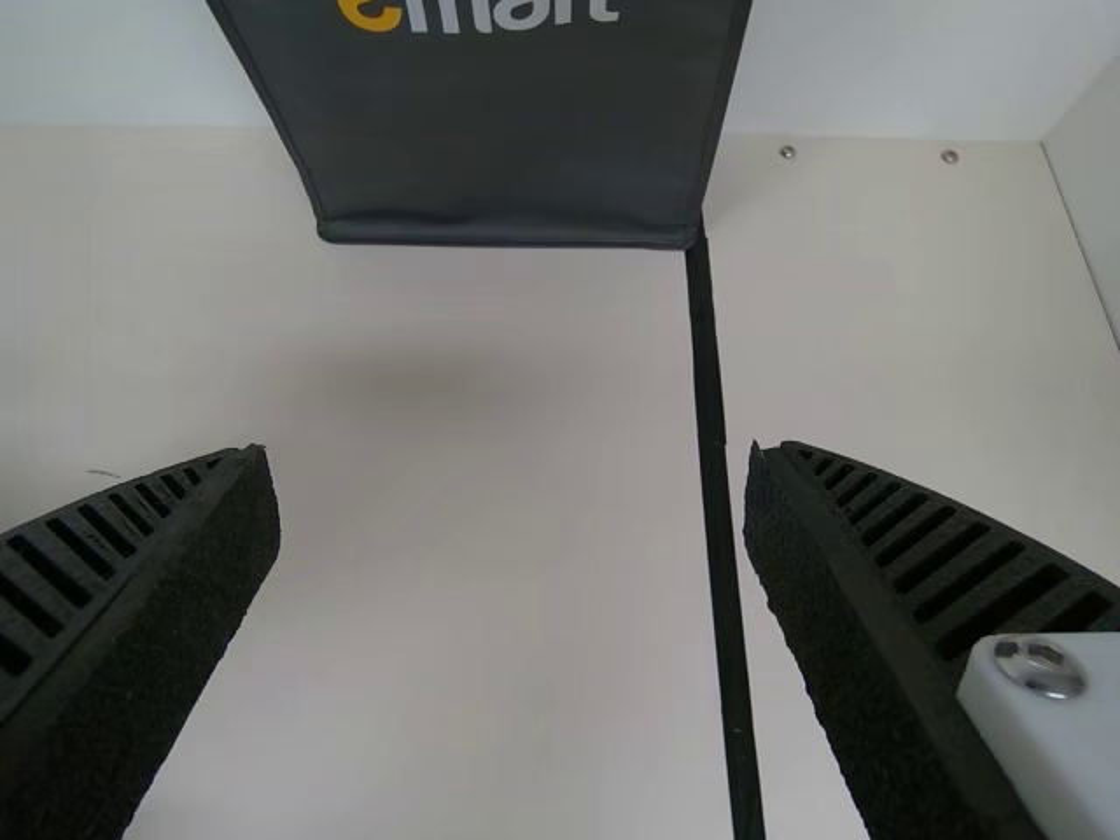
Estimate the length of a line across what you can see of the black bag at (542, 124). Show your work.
Actual size ≈ 28.7 cm
Endpoints: (275, 124), (720, 124)
Size in the image = 720 - 275 = 445 px
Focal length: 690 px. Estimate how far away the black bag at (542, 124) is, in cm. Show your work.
Depth = focal length · actual size / size in the image = 690 · 28.7 / 445 = 44.5 cm
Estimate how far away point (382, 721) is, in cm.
39.3
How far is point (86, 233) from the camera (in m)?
0.54
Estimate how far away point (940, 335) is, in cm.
50.8
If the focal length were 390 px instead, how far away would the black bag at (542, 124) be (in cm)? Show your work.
Depth = focal length · actual size / size in the image = 390 · 28.7 / 445 = 25.2 cm
